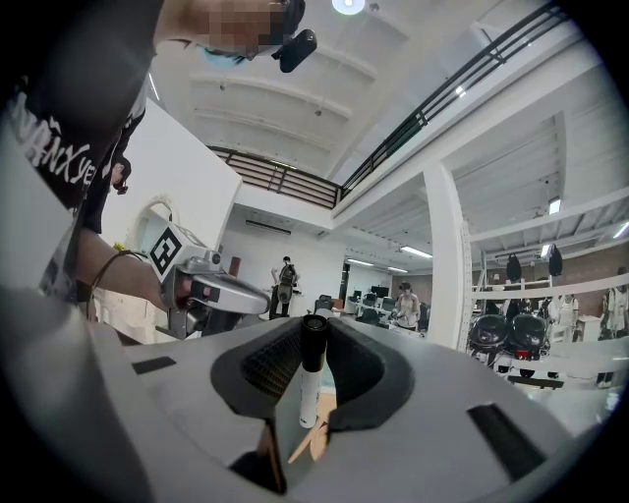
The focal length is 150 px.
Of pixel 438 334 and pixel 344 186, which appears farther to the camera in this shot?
pixel 344 186

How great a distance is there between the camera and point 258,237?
4.104m

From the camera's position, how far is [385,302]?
4.759m

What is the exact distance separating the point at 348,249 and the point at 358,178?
2.598 metres

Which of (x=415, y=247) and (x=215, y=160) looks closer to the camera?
(x=215, y=160)

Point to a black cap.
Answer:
(314, 348)

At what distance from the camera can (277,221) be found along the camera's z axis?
4134 millimetres

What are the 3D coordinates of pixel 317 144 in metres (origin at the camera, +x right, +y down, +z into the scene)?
(0.092, -3.984, 4.964)

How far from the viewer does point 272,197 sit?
3148 mm

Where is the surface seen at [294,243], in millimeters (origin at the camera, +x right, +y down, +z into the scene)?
(-640, -192, 4442)

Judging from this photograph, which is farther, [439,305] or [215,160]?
[215,160]

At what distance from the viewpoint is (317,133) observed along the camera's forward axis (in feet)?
14.646

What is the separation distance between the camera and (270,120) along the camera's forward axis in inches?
161.69

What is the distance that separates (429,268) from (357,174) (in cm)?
476.1

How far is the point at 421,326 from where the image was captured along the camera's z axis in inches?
170.95

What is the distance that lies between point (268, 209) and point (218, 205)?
5.909ft

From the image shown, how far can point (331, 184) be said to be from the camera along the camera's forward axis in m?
3.758

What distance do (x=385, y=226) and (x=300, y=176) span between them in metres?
2.460
